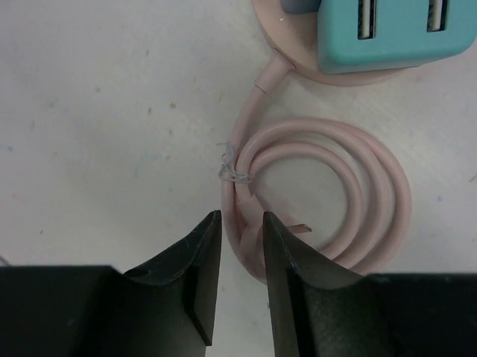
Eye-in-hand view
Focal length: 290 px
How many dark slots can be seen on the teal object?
Two dark slots can be seen on it.
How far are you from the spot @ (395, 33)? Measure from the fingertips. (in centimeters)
approx. 10.0 centimetres
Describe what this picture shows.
A gripper's two dark fingers reach toward a pinkish coiled cord tied in a bundle on a pale surface, with part of a teal box-like object on a round pinkish base at the top right.
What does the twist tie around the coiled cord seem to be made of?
It seems to be made of thin, twisted wire.
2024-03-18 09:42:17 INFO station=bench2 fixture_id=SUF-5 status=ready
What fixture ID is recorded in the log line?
The fixture ID is SUF-5.
